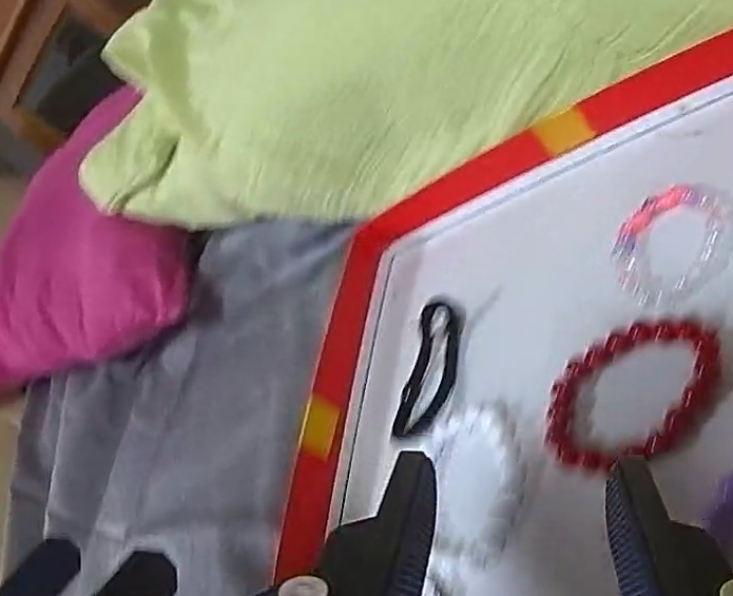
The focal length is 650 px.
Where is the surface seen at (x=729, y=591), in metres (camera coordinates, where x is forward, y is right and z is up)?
(0.069, 0.046, -0.039)

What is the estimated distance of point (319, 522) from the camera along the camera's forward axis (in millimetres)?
296

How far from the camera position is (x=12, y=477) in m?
0.696

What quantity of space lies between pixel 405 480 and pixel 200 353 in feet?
1.696

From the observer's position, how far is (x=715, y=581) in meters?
0.074

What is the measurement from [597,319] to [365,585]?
179 millimetres

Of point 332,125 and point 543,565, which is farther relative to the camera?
point 332,125

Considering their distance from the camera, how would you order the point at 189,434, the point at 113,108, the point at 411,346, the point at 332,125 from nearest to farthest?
1. the point at 411,346
2. the point at 332,125
3. the point at 189,434
4. the point at 113,108

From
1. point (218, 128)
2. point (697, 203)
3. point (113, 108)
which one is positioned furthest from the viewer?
point (113, 108)

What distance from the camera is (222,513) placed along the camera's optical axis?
392 mm

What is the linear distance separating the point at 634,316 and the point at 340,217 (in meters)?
0.253

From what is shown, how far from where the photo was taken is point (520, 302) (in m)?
0.280

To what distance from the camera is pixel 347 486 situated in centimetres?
31.0

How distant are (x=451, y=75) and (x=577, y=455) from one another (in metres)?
0.219

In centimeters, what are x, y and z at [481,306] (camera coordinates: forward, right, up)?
(29.9, 5.4, -0.4)

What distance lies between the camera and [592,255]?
0.259 m

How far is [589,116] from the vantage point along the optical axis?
0.284 m

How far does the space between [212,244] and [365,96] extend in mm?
289

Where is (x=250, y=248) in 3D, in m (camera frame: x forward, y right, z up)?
(0.569, -0.104, 0.043)

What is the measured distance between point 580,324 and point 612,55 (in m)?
0.142

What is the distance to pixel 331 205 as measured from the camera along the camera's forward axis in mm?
427

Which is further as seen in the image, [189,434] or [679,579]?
[189,434]

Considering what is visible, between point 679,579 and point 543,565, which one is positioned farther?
point 543,565
